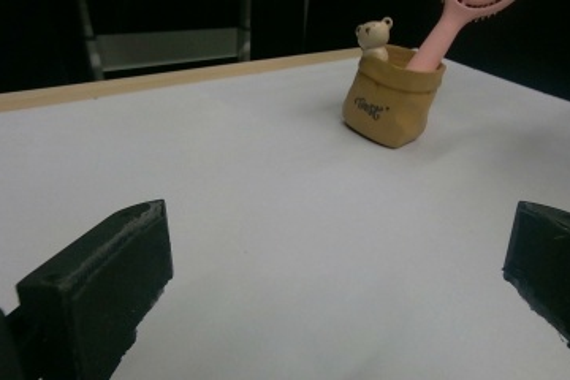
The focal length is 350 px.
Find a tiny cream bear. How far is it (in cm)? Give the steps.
Location: (371, 30)
Edges: (356, 34), (388, 39)
Span in pixels = √((388 − 356)² + (39 − 34)²) = 32 px
Physical span ≈ 2.8 cm
Distance = focal length × physical span / span in pixels = 350 × 2.8 / 32 = 30.6 cm
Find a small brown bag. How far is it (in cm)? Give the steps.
Location: (391, 91)
Edges: (354, 81), (428, 109)
Span in pixels = √((428 − 354)² + (109 − 81)²) = 79 px
Physical span ≈ 7.4 cm
Distance = focal length × physical span / span in pixels = 350 × 7.4 / 79 = 32.8 cm
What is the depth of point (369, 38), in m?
0.304
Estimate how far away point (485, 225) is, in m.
0.262
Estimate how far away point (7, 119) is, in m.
0.288
